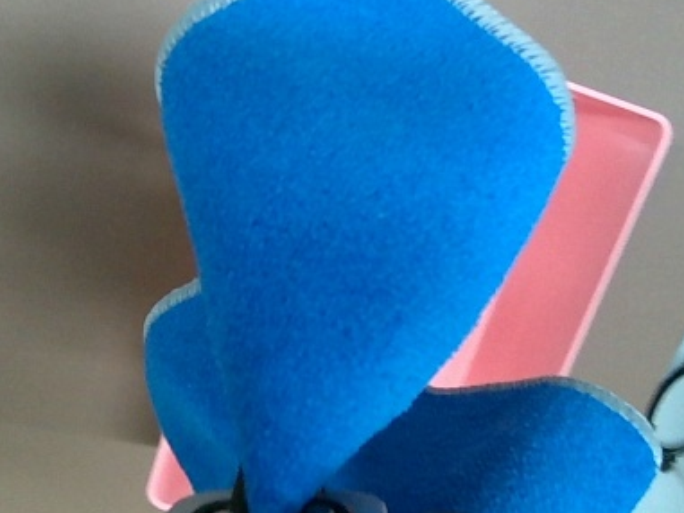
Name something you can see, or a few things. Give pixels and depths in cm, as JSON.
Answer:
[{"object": "pink bin", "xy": [600, 221], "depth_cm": 45.7}, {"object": "blue cloth", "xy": [358, 221], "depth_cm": 13.3}]

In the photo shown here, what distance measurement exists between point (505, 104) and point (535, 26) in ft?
1.230

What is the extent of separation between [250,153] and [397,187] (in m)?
0.030

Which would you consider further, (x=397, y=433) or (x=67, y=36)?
(x=67, y=36)

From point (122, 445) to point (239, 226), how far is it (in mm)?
449

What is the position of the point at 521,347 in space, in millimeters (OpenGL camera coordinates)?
(129, -65, -509)

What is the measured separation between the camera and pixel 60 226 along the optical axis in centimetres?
46.3

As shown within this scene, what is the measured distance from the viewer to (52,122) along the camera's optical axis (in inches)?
17.23

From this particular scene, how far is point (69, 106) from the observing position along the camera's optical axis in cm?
43.6

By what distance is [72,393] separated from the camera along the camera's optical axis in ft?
1.668

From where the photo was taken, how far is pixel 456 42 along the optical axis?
5.80 inches

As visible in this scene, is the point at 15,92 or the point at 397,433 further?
the point at 15,92

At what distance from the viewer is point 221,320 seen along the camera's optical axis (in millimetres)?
132

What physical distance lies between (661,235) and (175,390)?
48.2 cm

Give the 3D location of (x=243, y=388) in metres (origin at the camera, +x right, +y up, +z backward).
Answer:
(-0.018, -0.024, -0.128)

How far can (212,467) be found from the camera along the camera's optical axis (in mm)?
171

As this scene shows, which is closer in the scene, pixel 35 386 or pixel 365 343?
pixel 365 343

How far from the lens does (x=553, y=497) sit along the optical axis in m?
0.169
